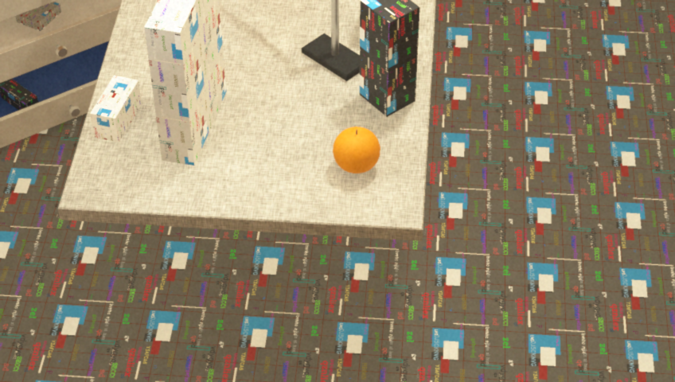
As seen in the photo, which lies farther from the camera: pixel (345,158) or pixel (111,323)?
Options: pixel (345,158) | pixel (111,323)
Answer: pixel (111,323)
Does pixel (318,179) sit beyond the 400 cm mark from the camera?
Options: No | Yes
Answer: No
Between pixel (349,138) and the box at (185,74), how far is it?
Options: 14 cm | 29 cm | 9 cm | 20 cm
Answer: 29 cm
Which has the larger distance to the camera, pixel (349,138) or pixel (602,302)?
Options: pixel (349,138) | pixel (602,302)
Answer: pixel (602,302)
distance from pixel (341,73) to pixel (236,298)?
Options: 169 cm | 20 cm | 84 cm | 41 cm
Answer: 84 cm
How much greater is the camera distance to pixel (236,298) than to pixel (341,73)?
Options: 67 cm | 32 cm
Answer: 67 cm
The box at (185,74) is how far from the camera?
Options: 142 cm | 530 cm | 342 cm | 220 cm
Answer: 220 cm
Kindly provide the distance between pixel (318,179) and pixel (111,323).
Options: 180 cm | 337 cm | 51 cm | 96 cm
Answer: 96 cm
